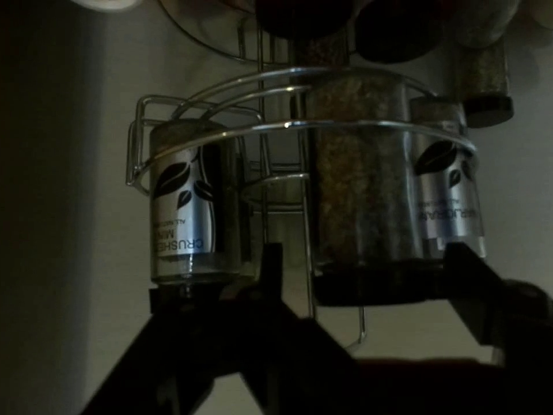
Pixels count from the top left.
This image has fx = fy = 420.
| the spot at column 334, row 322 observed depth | 32.9 cm. |
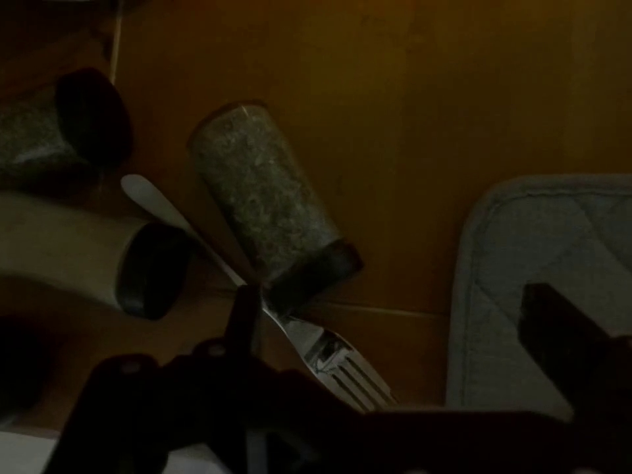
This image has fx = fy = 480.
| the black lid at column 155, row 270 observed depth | 20.8 cm. |
